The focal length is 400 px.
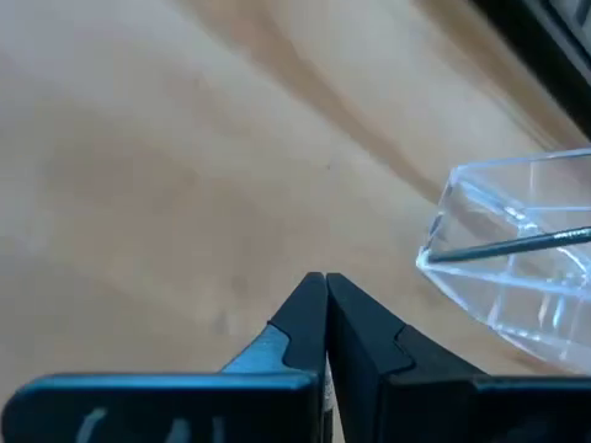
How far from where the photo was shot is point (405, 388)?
0.053 meters

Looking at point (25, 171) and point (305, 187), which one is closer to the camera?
point (25, 171)

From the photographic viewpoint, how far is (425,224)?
17.8cm

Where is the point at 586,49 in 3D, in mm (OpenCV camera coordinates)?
(147, -86, 200)

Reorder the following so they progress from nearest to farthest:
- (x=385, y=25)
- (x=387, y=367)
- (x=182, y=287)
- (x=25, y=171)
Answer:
(x=387, y=367)
(x=25, y=171)
(x=182, y=287)
(x=385, y=25)

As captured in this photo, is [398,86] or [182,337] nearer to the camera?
[182,337]

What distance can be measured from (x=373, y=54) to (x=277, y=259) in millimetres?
90

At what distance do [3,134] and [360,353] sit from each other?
4.39 inches

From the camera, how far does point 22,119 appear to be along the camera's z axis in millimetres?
111

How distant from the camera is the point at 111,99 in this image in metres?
0.121

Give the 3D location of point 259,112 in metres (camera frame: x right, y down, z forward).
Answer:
(-0.013, -0.038, 0.141)

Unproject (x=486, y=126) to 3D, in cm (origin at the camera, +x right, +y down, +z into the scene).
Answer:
(9.1, -4.5, 19.0)

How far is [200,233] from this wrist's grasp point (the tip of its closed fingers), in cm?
5.2

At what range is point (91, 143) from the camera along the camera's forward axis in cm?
11.9

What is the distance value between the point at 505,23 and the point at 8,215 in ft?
0.716

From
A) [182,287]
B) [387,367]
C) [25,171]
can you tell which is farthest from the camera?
[182,287]

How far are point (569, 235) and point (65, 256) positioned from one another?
175 mm

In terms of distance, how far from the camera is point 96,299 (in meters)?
0.123

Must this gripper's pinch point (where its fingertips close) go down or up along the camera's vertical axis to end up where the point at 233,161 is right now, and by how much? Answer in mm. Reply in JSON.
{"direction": "up", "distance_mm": 41}

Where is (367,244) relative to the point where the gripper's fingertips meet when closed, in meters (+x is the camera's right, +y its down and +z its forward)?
(0.020, -0.011, 0.056)

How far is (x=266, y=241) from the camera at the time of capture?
0.479ft

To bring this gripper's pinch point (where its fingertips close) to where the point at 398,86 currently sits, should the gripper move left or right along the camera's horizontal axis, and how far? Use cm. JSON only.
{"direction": "right", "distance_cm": 3.3}

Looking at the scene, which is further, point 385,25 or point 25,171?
point 385,25

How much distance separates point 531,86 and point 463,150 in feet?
0.187

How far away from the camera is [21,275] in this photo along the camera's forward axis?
114 millimetres

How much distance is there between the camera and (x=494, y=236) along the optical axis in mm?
195

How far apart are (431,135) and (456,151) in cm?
1.7
